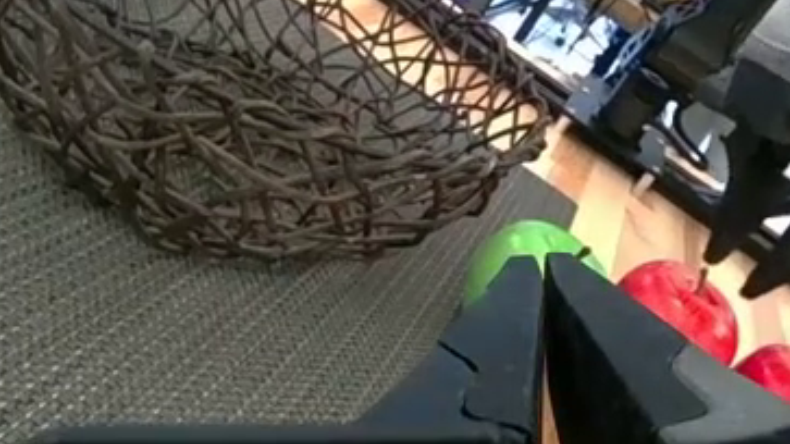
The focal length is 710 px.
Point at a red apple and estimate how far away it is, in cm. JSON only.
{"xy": [664, 286], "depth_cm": 41.5}
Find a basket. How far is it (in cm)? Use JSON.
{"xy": [247, 77], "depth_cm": 48.1}
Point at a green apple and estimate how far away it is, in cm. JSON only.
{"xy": [527, 236], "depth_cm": 37.6}
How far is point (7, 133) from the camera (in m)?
0.324
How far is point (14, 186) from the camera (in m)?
0.302
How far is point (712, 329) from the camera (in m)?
0.404
